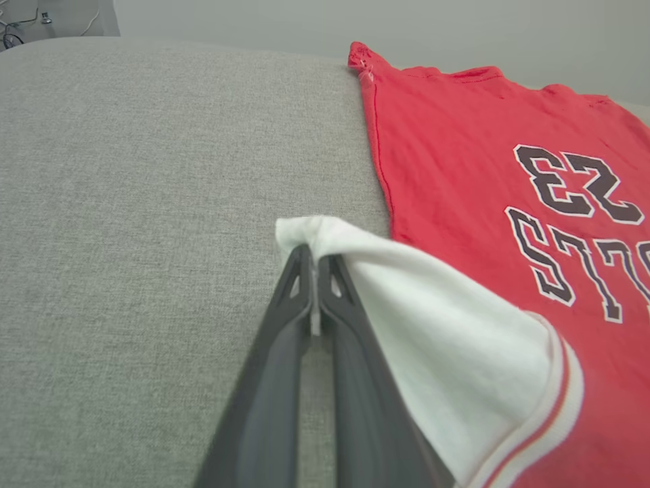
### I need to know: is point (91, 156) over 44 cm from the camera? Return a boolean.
False

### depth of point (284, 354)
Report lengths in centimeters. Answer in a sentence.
The camera is separated from point (284, 354) by 6.7 cm.

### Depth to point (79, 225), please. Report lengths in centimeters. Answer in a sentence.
Point (79, 225) has a depth from the camera of 17.6 cm.

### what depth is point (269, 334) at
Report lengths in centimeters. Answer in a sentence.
The camera sees point (269, 334) at a depth of 7.1 cm.

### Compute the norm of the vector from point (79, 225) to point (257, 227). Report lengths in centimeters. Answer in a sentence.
Point (79, 225) and point (257, 227) sit about 10.1 cm from each other.

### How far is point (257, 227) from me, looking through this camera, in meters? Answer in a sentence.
In this image, the depth of point (257, 227) is roughly 0.194 m.

